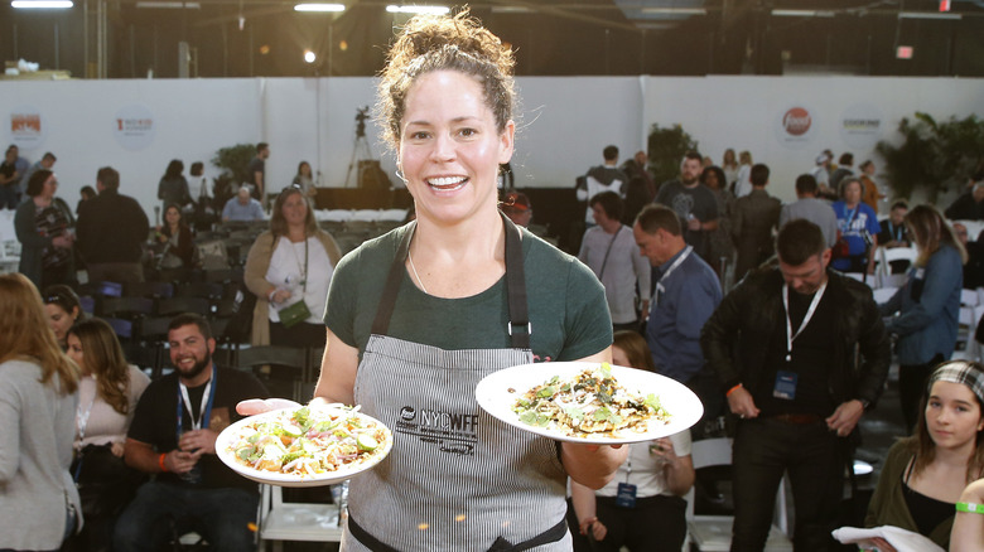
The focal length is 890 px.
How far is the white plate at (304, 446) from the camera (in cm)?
132.7
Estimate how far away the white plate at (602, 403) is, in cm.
141.9
